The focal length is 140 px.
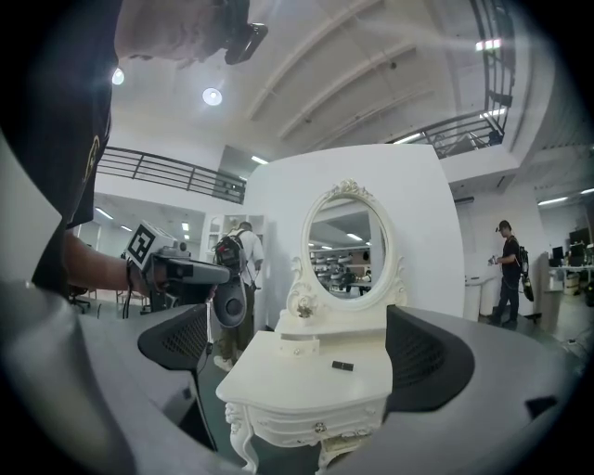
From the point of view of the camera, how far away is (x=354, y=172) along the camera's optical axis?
4.117ft

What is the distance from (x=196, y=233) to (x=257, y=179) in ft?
8.070

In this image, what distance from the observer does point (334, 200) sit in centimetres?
78.8

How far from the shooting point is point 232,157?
3935mm

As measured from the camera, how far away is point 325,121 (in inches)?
152.28

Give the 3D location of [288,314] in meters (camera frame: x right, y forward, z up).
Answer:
(-0.037, 0.654, -0.390)

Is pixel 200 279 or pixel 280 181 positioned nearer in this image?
pixel 200 279

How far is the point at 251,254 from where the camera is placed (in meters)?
1.630

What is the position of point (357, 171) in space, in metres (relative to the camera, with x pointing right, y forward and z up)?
(0.605, 1.228, 0.638)

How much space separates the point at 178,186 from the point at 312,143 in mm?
4503

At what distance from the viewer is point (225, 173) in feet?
12.004

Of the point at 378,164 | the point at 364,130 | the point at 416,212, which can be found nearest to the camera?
the point at 416,212

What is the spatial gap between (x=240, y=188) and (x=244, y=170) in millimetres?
775

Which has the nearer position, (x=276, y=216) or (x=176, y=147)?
(x=276, y=216)

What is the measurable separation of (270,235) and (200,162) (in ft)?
10.537

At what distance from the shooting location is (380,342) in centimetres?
49.9

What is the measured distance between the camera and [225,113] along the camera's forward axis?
3.273m
